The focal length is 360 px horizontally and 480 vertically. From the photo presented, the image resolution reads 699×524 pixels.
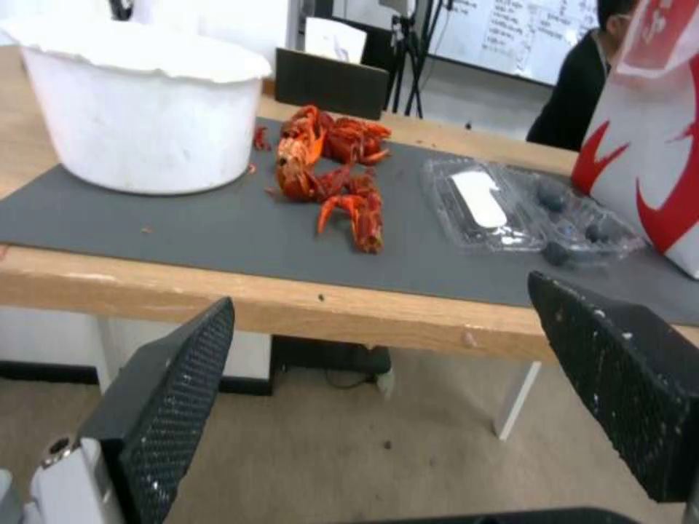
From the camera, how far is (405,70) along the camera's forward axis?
239.1 centimetres

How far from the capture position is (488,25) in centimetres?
266.3

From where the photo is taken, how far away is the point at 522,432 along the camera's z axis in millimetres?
1295

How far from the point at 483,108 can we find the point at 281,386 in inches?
107.80

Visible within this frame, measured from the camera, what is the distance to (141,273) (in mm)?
248

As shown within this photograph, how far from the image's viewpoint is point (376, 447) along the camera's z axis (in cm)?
112.9

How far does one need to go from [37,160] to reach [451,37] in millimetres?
2850

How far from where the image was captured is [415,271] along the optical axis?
1.039 ft

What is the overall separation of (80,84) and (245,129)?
13.8cm

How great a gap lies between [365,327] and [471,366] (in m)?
1.357

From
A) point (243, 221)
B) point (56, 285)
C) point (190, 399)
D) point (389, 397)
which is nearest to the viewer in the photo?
point (190, 399)

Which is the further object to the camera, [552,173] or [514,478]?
[514,478]

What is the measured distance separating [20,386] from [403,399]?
1227 millimetres

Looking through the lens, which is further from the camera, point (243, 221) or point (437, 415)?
point (437, 415)

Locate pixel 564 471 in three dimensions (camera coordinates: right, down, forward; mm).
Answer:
(737, 526, 1210)

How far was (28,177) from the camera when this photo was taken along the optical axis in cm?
31.4

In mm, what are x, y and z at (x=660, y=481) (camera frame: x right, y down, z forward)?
(62, 32, 71)

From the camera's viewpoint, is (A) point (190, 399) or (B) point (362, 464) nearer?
(A) point (190, 399)

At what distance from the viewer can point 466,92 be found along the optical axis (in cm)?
306.4

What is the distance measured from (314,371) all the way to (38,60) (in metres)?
1.117

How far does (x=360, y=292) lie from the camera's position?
0.280 m

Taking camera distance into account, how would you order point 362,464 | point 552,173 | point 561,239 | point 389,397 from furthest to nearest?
point 389,397 → point 362,464 → point 552,173 → point 561,239

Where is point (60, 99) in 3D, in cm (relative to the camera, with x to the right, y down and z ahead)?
(-23.8, -10.3, 28.8)
